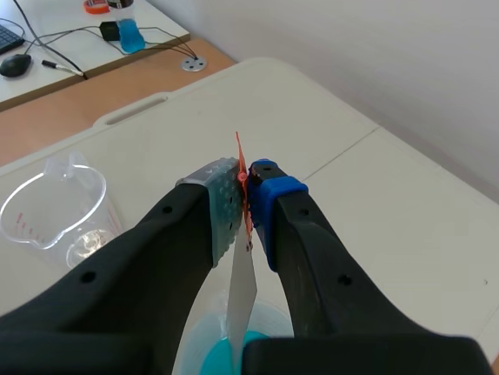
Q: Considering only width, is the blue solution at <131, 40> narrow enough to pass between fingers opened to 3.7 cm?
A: No.
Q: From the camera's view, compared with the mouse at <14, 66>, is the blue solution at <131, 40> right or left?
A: Right.
